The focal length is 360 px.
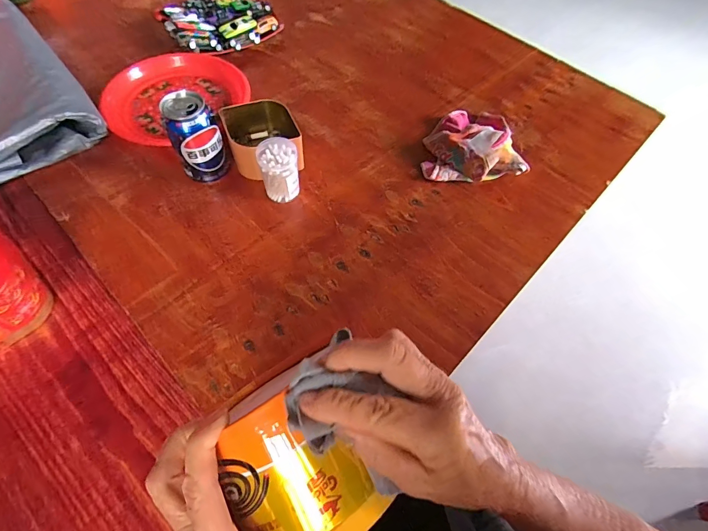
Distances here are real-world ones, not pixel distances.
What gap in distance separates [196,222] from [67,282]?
166mm

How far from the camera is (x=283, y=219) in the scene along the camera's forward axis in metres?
0.509

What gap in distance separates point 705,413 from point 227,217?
135.1 centimetres

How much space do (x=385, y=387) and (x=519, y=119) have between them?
1.978ft

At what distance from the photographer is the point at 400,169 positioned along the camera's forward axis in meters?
0.568

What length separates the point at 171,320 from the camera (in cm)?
42.9

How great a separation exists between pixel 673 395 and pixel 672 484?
0.244 meters

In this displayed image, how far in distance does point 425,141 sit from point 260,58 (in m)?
0.376

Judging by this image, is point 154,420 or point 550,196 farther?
point 550,196

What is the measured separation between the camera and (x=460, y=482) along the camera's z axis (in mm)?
197

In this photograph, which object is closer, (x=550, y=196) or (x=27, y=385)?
(x=27, y=385)

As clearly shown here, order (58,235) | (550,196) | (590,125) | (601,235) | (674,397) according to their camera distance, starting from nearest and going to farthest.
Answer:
(58,235) → (550,196) → (590,125) → (601,235) → (674,397)

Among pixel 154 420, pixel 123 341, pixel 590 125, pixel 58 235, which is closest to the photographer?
pixel 154 420

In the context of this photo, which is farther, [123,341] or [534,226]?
[534,226]

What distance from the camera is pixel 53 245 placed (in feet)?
1.531

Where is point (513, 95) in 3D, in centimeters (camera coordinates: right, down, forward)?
(30.5, -32.3, 68.5)

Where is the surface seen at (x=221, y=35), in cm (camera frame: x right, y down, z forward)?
(-24.1, -41.7, 65.2)

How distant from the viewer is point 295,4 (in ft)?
2.762

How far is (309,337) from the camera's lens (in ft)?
1.393

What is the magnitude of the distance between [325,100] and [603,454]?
1100mm

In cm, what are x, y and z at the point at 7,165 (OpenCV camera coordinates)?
(-47.2, -13.6, 49.0)

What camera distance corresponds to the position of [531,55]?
2.366 feet

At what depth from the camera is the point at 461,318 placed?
0.450 metres
